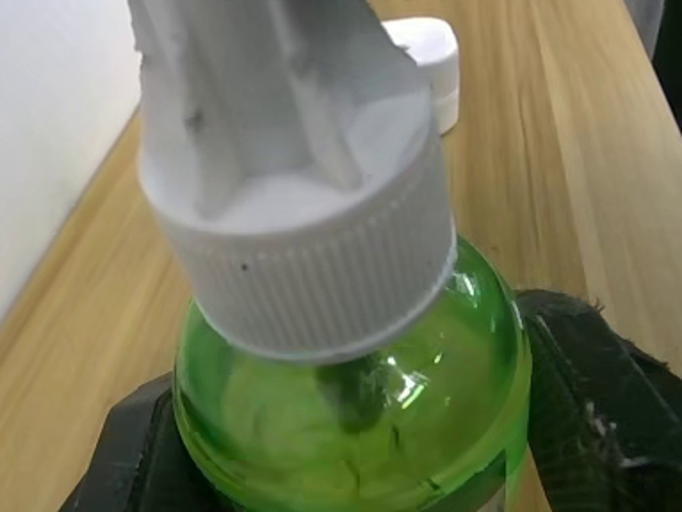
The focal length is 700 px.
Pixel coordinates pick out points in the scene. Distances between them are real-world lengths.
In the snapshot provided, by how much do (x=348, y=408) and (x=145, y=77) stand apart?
3.6cm

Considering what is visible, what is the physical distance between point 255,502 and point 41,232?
9.36 inches

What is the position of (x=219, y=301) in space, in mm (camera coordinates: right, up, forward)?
(-11, -4, 63)

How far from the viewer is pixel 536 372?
82mm

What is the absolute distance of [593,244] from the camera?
305 mm

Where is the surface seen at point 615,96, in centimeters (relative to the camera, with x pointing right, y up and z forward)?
(14.7, 8.5, 39.4)

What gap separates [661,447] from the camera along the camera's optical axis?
6.5 cm

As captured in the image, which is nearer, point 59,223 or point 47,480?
point 47,480

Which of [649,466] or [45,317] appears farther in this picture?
[45,317]

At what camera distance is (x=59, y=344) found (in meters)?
0.245

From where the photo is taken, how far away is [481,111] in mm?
391

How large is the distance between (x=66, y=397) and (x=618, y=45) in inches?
14.74

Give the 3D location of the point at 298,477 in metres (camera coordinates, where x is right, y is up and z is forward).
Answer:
(-0.004, -0.023, 0.070)

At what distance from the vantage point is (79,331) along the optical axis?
25.1cm

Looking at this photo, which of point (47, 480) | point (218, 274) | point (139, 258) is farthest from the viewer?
point (139, 258)

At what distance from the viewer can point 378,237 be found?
0.198ft

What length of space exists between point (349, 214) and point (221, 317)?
0.016 metres

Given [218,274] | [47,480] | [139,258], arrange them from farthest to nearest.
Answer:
[139,258] → [47,480] → [218,274]

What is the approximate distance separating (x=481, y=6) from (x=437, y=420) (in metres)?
0.467

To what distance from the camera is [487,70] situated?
425mm

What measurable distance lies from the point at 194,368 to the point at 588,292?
0.236m

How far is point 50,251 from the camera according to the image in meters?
0.283

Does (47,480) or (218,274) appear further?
(47,480)
